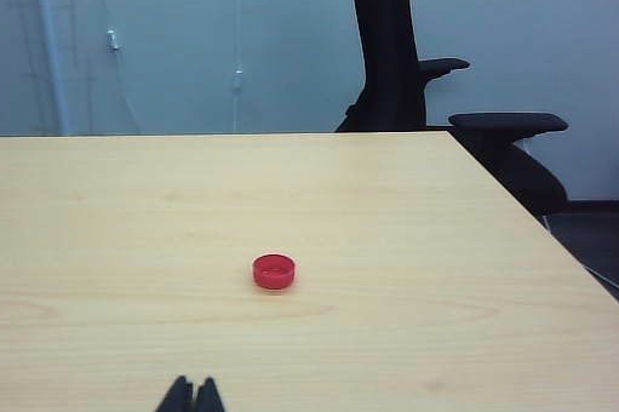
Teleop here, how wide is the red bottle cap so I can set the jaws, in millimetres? 33mm.
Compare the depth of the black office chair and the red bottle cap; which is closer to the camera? The red bottle cap.
